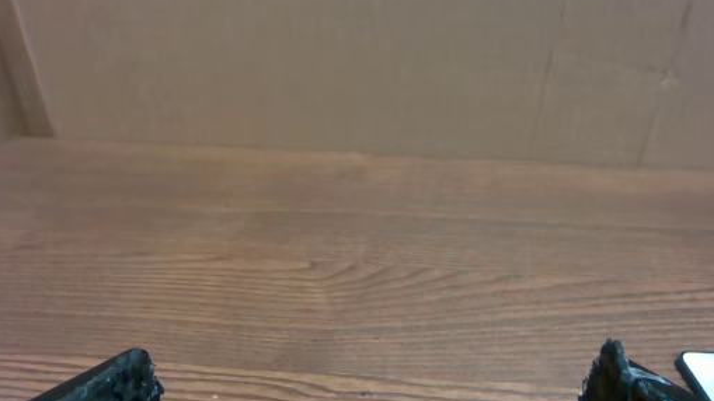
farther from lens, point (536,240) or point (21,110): point (21,110)
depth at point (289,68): 0.596m
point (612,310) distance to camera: 0.352m
